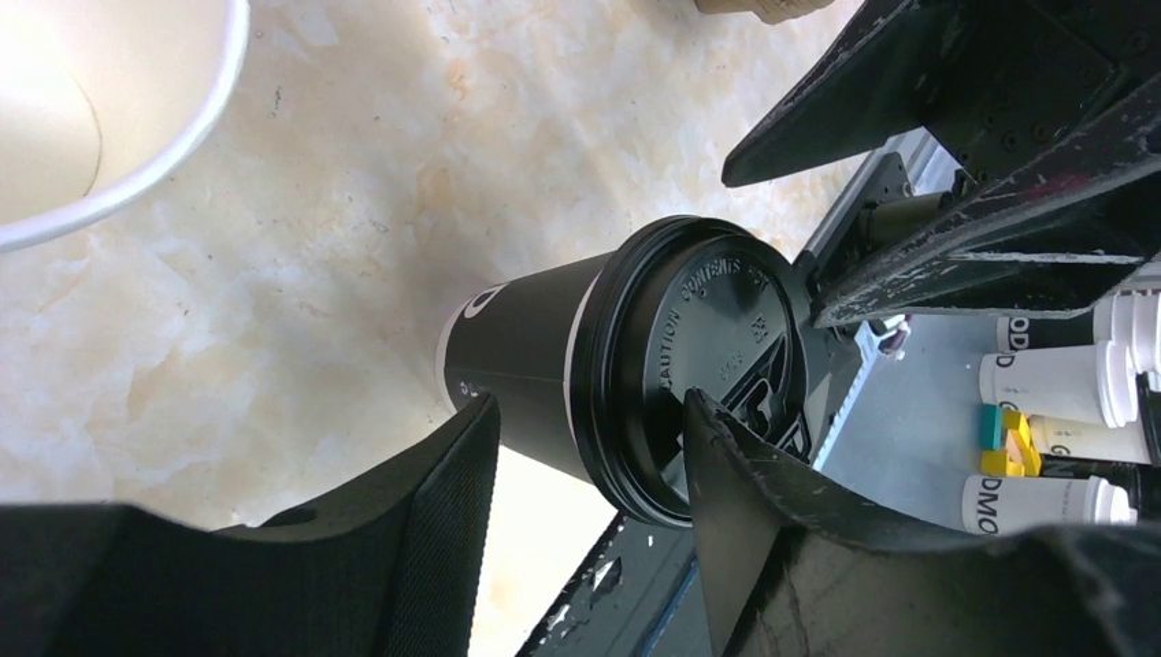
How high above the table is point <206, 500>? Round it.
0.00 meters
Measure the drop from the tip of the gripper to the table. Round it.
0.10 meters
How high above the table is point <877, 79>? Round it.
0.14 meters
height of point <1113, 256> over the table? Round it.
0.19 meters
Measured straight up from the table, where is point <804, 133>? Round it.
0.12 meters
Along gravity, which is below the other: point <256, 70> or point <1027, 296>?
Point <256, 70>
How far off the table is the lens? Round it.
0.22 meters
